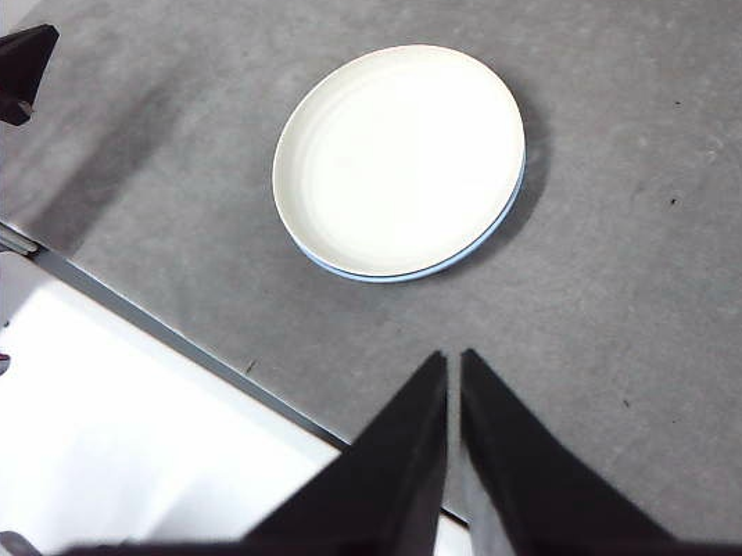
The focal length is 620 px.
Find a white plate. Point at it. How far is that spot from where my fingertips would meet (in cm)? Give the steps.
Where the fingertips would meet: pixel (455, 371), depth ≈ 12.3 cm
White plate: pixel (401, 157), depth ≈ 50.8 cm
Forward = object depth - fingertip depth = 50.8 - 12.3 = 38.5 cm
Right of the fingertips ≈ -4.1 cm
Down from the fingertips ≈ -8.2 cm
Distance = √(forward² + right² + down²) = √(38.5² + (-4.1)² + (-8.2)²) = 39.6 cm
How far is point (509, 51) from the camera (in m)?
0.546
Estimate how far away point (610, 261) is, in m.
0.435
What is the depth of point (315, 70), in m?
0.593
